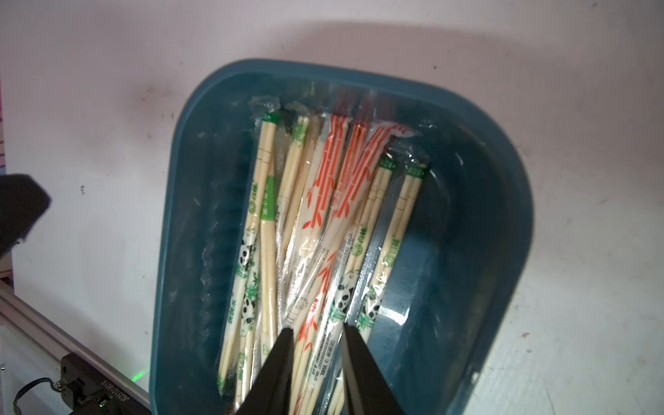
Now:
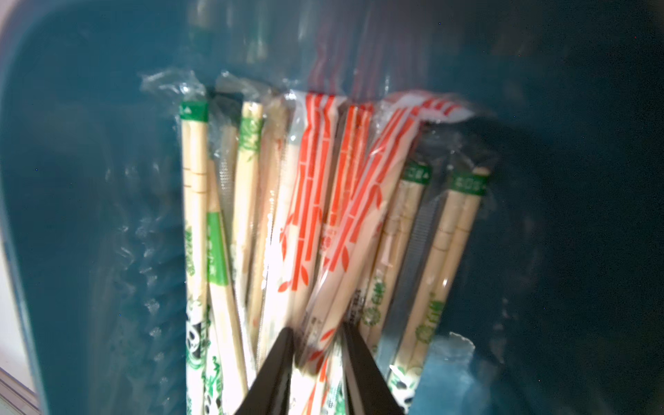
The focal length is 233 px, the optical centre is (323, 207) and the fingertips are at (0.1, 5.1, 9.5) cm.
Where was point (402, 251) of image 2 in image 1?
[377, 210]
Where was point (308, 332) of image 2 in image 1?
[318, 258]
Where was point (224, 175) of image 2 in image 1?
[280, 155]
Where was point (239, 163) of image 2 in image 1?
[291, 148]
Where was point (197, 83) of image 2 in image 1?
[278, 103]
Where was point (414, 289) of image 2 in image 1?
[384, 232]
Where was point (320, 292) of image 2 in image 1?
[327, 231]
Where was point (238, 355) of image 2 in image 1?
[271, 269]
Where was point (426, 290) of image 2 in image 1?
[391, 233]
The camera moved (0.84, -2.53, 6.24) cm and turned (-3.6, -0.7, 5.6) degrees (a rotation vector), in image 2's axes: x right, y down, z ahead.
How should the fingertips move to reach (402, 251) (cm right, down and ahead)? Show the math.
Same point in image 1: (377, 210)
Lens distortion: small
Without the rotation = (377, 210) rotated by (3.6, 0.7, -5.6) degrees = (379, 190)
Disparity in y = 190 - 251 = -61 px
Pixels from centre = 190 - 207 = -17 px
Depth = (focal length · move down - pixels from centre · move ahead) / disparity = (233 · (-2.53) - (-17) · 6.24) / (-61) = (-589.49 - (-106.08)) / (-61) = -483.41 / (-61) = 7.9 cm
Right of the camera = (x - centre x) · depth / focal length = (402 - 323) · 7.9 / 233 = 2.7 cm
Down from the camera = (y - centre y) · depth / focal length = (251 - 207) · 7.9 / 233 = 1.5 cm
Offset = (right, down, depth) - fingertips = (2.7, 1.5, 7.9) - (0.1, 5.1, 9.5) = (2.6, -3.6, -1.6) cm
Between the fingers? no
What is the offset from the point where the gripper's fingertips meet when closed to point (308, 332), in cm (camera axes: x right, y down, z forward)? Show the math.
Same point in image 1: (318, 258)
Lens distortion: small
Without the rotation = (318, 258) rotated by (3.6, 0.7, -5.6) degrees = (325, 243)
Disparity in y = 243 - 332 = -89 px
Pixels from centre = 243 - 207 = 36 px
Depth = (focal length · move down - pixels from centre · move ahead) / disparity = (233 · (-2.53) - 36 · 6.24) / (-89) = (-589.49 - 224.64) / (-89) = -814.13 / (-89) = 9.1 cm
Right of the camera ≈ -0.6 cm
Down from the camera ≈ 4.6 cm
Offset = (right, down, depth) - fingertips = (-0.6, 4.6, 9.1) - (0.1, 5.1, 9.5) = (-0.7, -0.5, -0.4) cm
Between the fingers? yes
